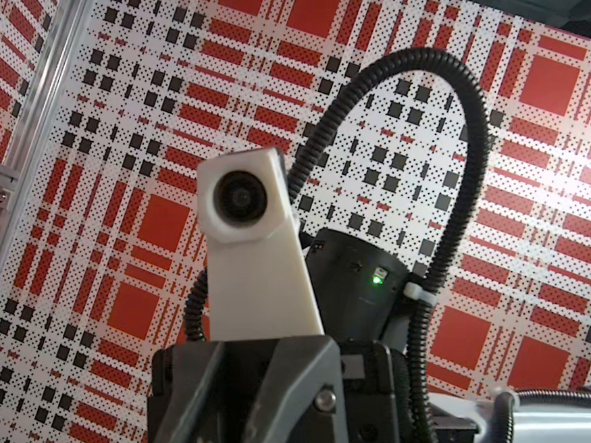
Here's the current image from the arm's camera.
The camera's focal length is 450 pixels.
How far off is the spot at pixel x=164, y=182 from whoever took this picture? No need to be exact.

713 mm

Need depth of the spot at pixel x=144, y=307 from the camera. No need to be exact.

689 mm

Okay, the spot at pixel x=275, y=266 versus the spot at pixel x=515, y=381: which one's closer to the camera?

the spot at pixel x=275, y=266

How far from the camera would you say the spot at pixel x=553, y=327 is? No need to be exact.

753 mm

